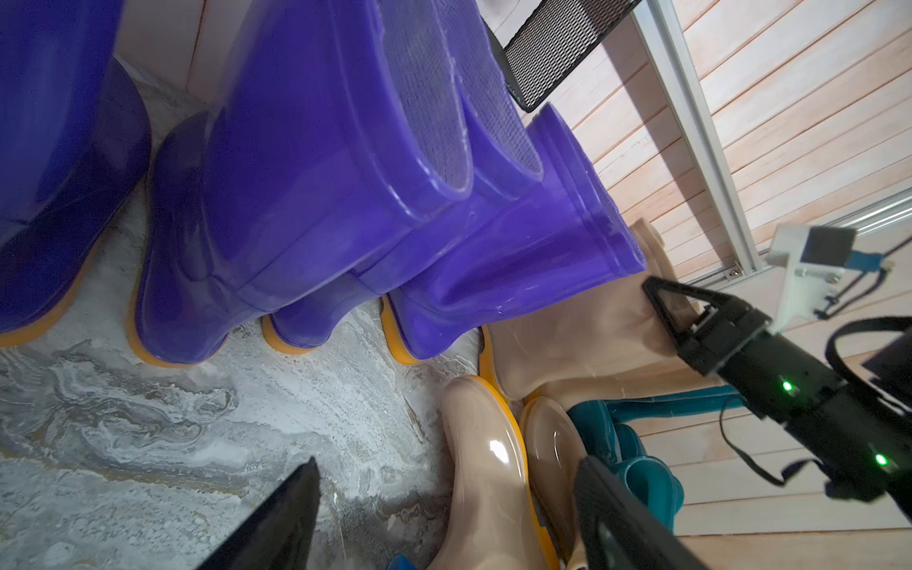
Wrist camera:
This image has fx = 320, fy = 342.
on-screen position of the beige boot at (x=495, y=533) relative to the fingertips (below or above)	below
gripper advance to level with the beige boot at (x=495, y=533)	97 mm
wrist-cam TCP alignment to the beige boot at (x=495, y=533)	42 mm right, 214 mm down
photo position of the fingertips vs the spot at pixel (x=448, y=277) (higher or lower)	lower
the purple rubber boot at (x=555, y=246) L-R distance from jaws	90 mm right
